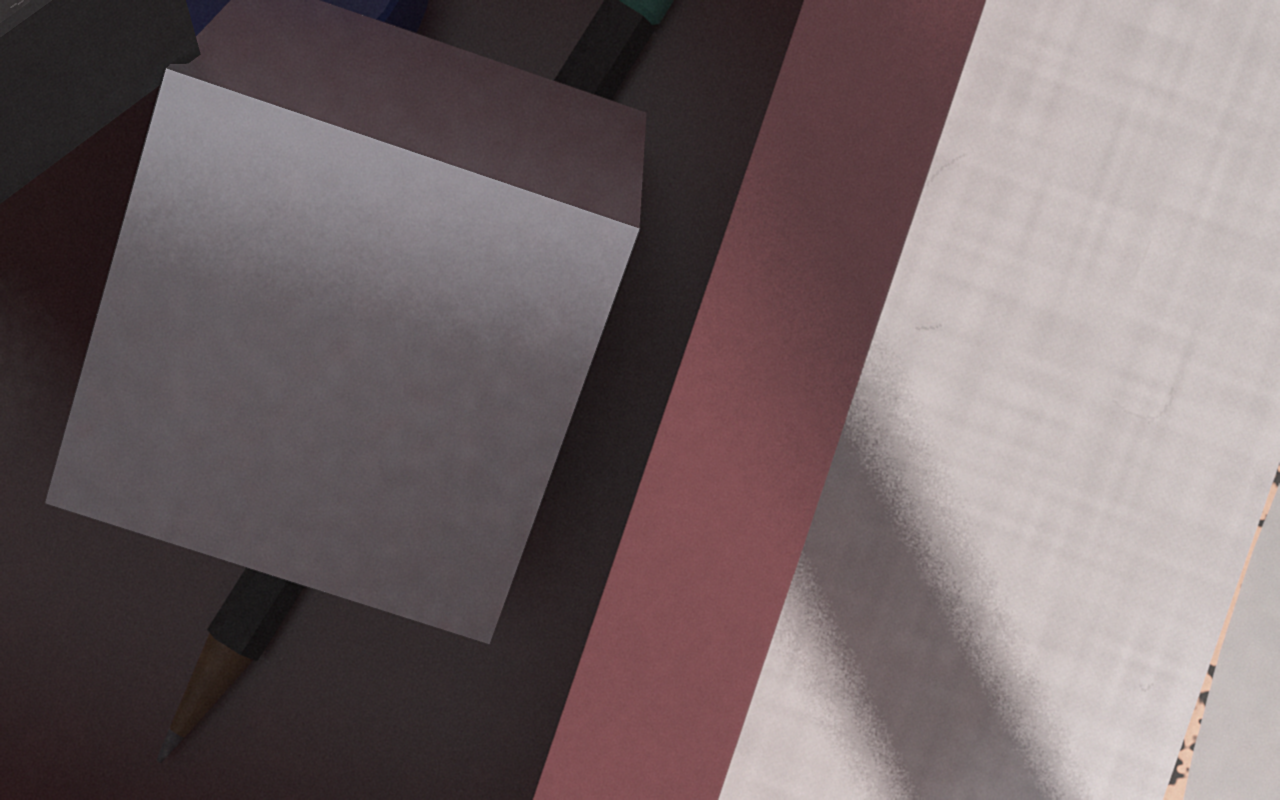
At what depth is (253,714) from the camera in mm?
315

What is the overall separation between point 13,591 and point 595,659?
186 mm

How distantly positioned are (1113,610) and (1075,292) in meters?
0.04

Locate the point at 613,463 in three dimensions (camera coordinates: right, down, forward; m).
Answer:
(-0.004, 0.009, 0.317)

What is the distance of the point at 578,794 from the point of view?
0.15 meters

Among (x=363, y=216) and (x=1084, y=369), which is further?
(x=1084, y=369)

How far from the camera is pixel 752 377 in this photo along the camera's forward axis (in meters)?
0.15

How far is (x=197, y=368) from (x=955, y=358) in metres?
0.11

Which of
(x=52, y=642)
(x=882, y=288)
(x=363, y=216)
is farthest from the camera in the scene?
(x=52, y=642)

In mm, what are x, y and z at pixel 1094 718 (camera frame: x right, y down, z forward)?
(62, 43, 318)

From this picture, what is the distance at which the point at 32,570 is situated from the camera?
31.6 cm

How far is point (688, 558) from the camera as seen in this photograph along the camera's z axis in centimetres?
14.9

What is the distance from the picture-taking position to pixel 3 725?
1.033 feet

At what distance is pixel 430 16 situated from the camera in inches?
12.59

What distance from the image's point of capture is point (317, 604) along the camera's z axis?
31.6cm

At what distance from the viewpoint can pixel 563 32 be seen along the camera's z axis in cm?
32.0

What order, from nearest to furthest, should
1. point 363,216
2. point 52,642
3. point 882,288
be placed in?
point 882,288 < point 363,216 < point 52,642

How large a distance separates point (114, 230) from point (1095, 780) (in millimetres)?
153

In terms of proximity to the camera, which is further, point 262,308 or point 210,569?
point 210,569

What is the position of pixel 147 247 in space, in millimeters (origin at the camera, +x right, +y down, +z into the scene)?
(-53, -16, 251)

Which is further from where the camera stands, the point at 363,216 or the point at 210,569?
the point at 210,569
